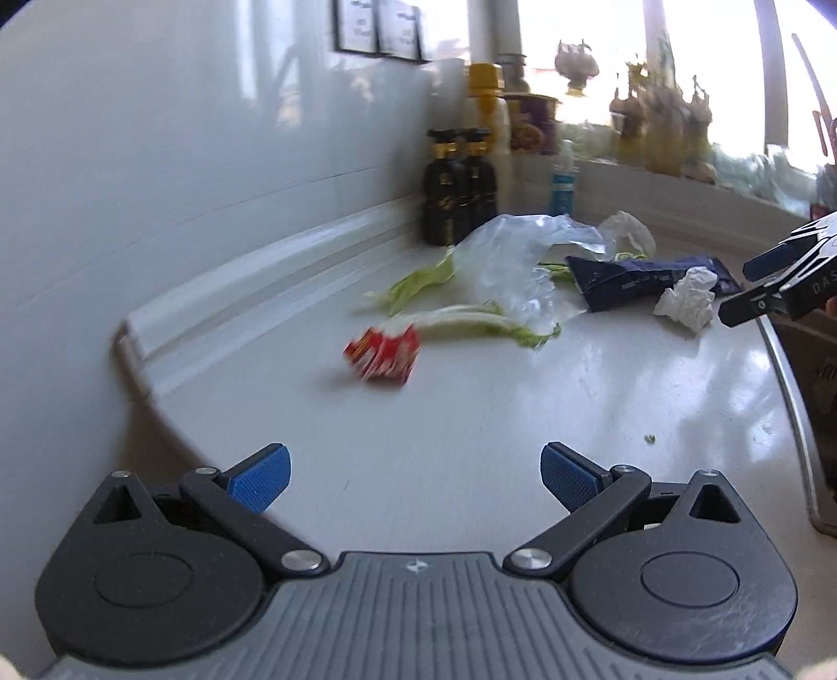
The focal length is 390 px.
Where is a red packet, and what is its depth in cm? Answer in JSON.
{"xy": [379, 355], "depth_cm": 24.0}
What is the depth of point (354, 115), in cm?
35.5
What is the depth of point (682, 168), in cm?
43.0
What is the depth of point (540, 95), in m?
0.481
